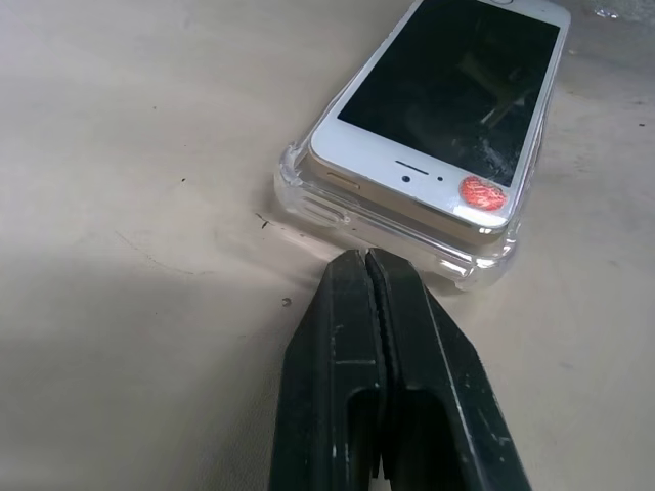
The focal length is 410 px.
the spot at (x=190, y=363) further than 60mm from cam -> Yep
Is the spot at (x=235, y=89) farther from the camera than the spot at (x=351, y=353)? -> Yep
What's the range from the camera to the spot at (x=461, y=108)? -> 120mm or so.
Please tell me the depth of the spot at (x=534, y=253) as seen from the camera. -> Approximately 107mm.
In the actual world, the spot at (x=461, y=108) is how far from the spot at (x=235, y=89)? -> It comes to 71mm.
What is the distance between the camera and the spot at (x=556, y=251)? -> Roughly 108mm.
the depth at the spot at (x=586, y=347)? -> Roughly 93mm from the viewpoint.
